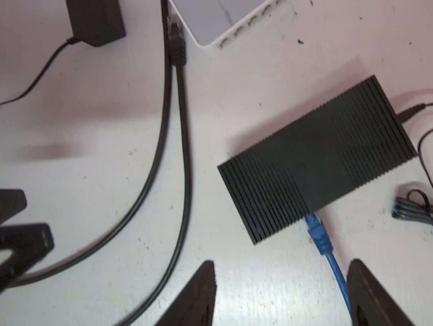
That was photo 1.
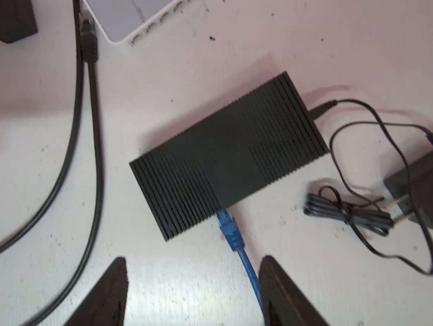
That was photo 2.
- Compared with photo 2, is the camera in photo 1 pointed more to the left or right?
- left
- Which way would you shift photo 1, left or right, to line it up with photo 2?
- left
